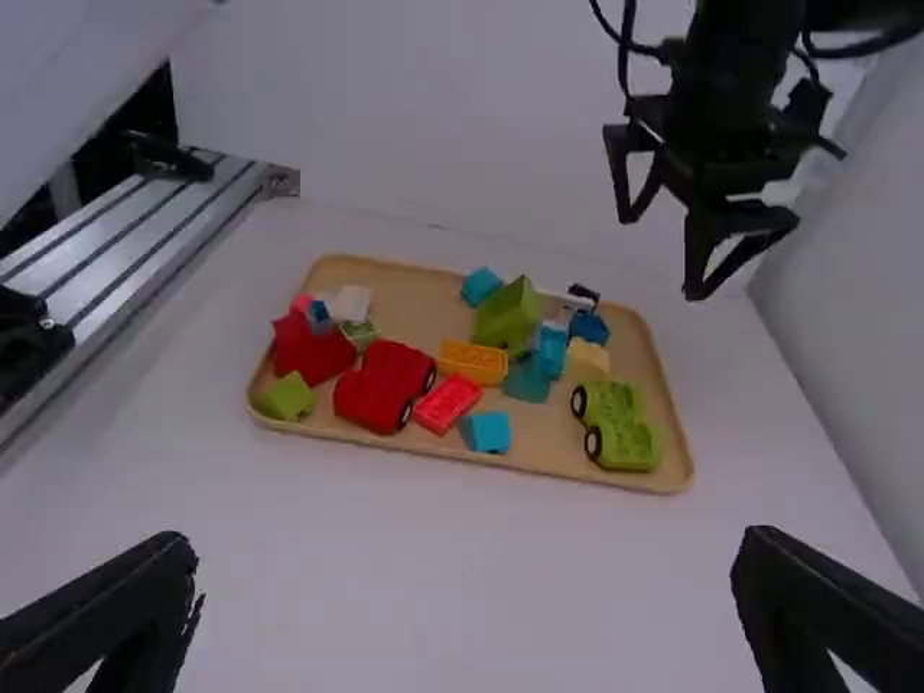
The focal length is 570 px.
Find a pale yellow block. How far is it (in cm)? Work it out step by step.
Position in the image: (588, 360)
Endpoints: (566, 358), (609, 362)
Size in the image = sqrt((609 - 566)^2 + (362 - 358)^2) = 43 px
True size ≈ 4.3 cm
Distance = focal length * true size / size in the image = 570 * 4.3 / 43 = 57.0 cm
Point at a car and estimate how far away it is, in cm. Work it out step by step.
Position in the image: (377, 393)
Endpoints: (358, 368), (412, 405)
Size in the image = sqrt((412 - 358)^2 + (405 - 368)^2) = 65 px
True size ≈ 5.7 cm
Distance = focal length * true size / size in the image = 570 * 5.7 / 65 = 50.0 cm
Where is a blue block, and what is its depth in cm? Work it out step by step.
Position in the image: (485, 432)
Endpoints: (461, 432), (510, 432)
Size in the image = 510 - 461 = 49 px
True size ≈ 4.0 cm
Distance = focal length * true size / size in the image = 570 * 4.0 / 49 = 46.5 cm
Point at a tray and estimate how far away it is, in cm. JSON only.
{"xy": [419, 309], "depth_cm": 59.8}
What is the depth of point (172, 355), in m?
0.485
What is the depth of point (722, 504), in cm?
46.7
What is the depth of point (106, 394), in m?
0.439
